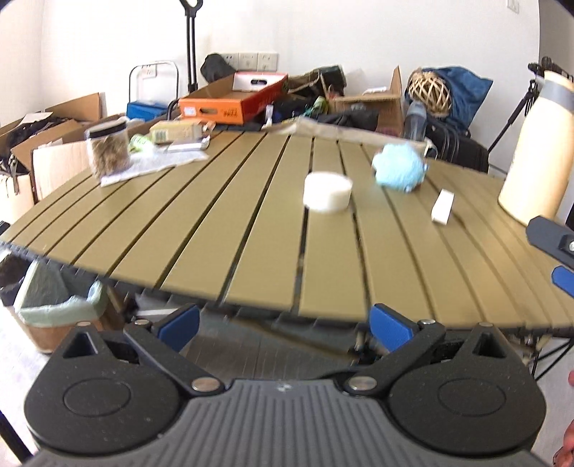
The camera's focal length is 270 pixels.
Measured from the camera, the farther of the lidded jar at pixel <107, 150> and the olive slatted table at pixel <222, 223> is the lidded jar.
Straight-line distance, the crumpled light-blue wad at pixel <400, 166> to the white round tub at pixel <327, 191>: 16.7 cm.
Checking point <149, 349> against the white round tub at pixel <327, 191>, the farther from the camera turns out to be the white round tub at pixel <327, 191>.
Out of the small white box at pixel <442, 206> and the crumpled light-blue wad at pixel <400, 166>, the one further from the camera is the crumpled light-blue wad.
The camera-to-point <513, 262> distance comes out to 26.8 cm.
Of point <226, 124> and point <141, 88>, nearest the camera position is point <226, 124>.
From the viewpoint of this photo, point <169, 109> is 71.7 cm away.
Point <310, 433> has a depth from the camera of 4.4 cm.
